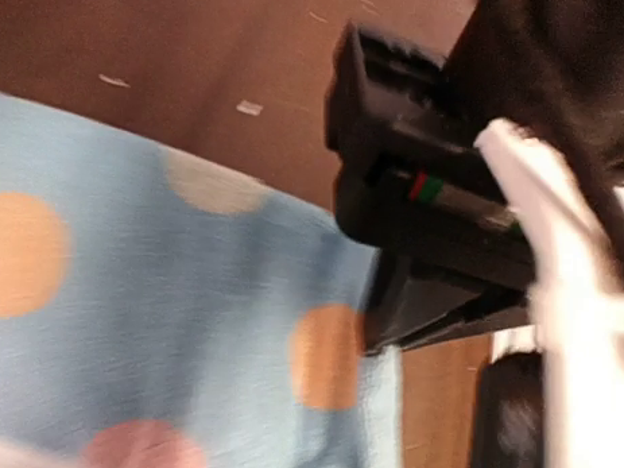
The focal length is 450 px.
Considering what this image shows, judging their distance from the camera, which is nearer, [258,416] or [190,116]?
[258,416]

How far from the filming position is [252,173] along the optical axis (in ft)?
0.69

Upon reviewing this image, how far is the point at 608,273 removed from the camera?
6.1cm

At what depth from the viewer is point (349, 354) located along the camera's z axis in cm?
19.9

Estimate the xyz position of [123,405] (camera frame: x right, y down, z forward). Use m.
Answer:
(-0.066, 0.058, 0.140)

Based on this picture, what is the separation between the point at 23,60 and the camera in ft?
0.58

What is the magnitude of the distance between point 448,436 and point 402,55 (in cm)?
18.3

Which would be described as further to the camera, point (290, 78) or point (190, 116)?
point (290, 78)

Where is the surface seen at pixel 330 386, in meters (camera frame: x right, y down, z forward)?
(0.008, 0.065, 0.188)

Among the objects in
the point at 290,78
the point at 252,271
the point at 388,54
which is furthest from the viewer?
the point at 290,78

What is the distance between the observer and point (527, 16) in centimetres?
8.0

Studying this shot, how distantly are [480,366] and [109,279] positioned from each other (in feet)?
0.64

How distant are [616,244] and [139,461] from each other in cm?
15.6

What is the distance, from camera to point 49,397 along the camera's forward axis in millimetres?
126

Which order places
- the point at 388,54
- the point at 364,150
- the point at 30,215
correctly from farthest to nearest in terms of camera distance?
1. the point at 30,215
2. the point at 388,54
3. the point at 364,150

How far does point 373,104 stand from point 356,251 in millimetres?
135

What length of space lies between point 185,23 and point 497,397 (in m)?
0.24

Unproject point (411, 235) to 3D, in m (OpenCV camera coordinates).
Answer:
(0.023, 0.000, 0.102)

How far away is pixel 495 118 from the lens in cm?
9.4

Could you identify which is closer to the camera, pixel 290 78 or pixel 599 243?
pixel 599 243

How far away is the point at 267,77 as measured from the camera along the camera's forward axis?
0.24m

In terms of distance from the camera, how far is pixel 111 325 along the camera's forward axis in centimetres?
14.7

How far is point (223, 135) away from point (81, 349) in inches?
4.70
